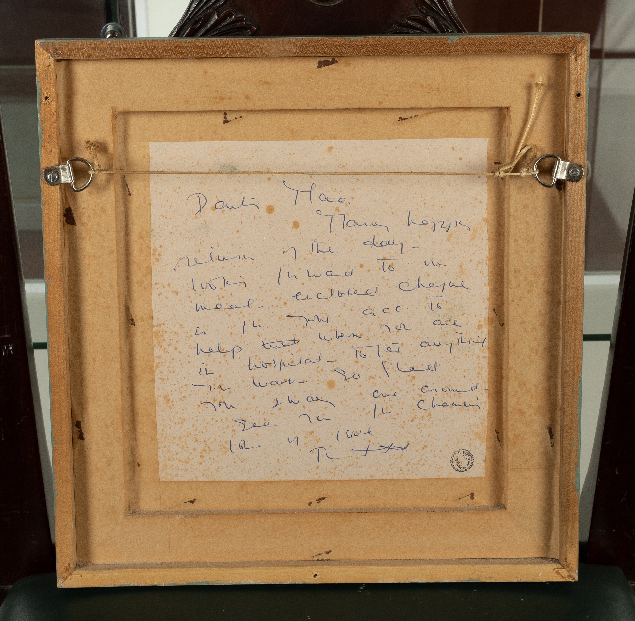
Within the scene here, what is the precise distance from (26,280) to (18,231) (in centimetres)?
7

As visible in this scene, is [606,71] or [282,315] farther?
[606,71]

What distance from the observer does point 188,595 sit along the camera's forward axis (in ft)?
1.89

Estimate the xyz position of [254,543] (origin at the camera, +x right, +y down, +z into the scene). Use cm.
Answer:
(-7, 26, 58)

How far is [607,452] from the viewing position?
61 centimetres

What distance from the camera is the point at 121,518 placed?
1.87 ft

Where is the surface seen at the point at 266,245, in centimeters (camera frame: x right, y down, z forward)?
(-6, -7, 55)

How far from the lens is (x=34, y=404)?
0.60m

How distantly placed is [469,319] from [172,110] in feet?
1.28

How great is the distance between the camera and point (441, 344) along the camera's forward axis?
564mm

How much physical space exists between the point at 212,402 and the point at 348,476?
0.17 meters

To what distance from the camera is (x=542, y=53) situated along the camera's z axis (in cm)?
53

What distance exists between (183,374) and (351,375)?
187 millimetres

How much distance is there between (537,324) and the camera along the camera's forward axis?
56 cm

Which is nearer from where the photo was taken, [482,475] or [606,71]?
[482,475]

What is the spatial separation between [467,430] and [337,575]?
22 cm

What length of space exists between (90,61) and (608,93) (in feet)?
2.14

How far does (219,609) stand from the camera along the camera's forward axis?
1.83 ft

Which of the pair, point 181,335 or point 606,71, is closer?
point 181,335

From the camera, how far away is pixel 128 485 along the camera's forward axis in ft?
1.87

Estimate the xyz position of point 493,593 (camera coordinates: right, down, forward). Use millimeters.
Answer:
(198, 318, 573)
